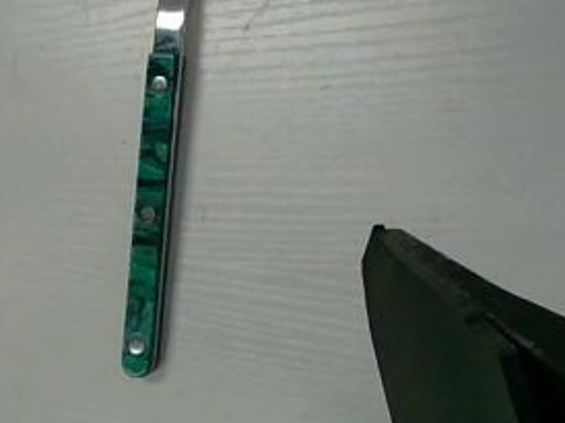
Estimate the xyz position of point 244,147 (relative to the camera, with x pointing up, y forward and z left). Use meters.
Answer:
(0.022, 0.283, 0.014)

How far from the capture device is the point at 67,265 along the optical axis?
306 millimetres

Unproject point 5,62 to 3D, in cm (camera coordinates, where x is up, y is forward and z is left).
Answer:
(6.1, 31.8, 11.3)

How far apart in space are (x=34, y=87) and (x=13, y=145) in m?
0.025

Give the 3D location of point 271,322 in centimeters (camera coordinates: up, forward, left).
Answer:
(-3.7, 27.8, 0.5)

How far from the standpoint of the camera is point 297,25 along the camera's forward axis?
10.92 inches

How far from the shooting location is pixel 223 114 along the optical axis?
0.937ft

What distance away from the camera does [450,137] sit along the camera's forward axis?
26.0cm

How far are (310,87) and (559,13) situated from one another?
7.9 cm

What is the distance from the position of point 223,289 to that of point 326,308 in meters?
0.037

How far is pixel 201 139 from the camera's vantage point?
0.288m

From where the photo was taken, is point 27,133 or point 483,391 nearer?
point 483,391

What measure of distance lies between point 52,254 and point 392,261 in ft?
0.670

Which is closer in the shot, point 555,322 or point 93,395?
point 555,322

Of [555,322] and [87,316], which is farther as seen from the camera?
[87,316]

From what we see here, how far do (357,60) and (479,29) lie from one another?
0.127 feet

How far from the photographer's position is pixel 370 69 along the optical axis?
0.883 ft

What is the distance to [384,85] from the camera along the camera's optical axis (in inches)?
10.53

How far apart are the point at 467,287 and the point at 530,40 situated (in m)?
0.161

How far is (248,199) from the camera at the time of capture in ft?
0.925

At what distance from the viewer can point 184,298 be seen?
0.947 feet
